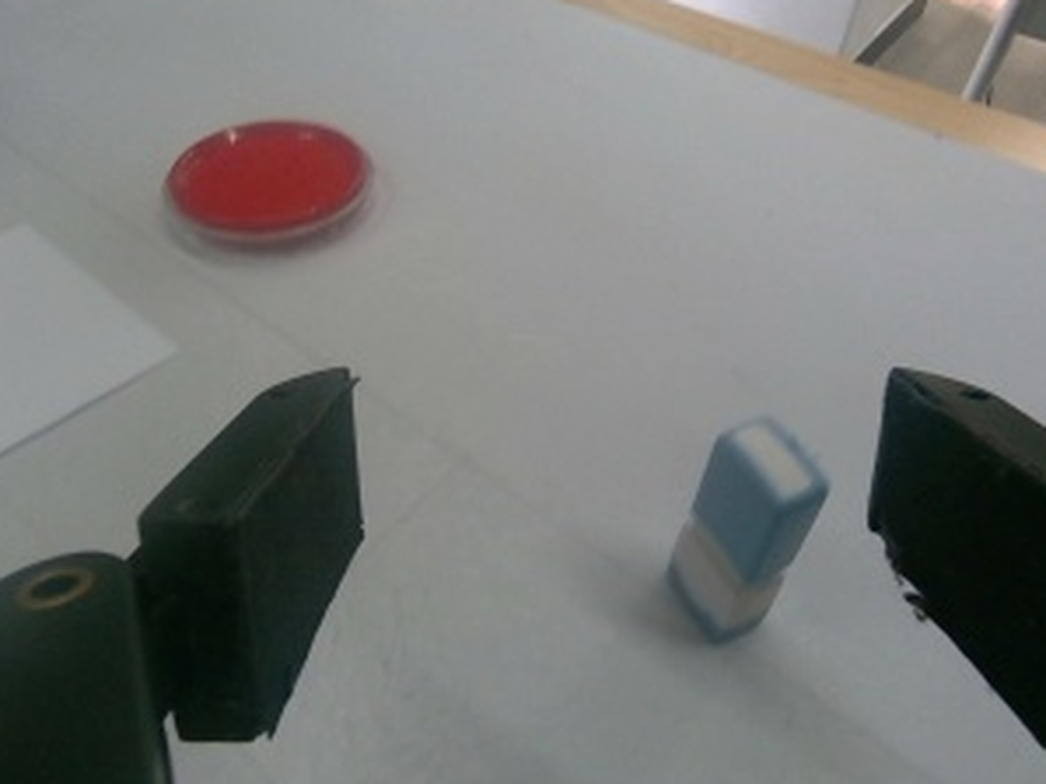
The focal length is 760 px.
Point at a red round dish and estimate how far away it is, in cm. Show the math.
Pixel: (267, 180)
Opposite edges: (169, 182), (365, 182)
Size in the image = 365 - 169 = 196 px
Actual size ≈ 7.5 cm
Depth = focal length · actual size / size in the image = 760 · 7.5 / 196 = 29.1 cm
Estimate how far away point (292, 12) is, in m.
0.439
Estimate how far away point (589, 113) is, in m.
0.373
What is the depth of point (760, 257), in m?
0.301
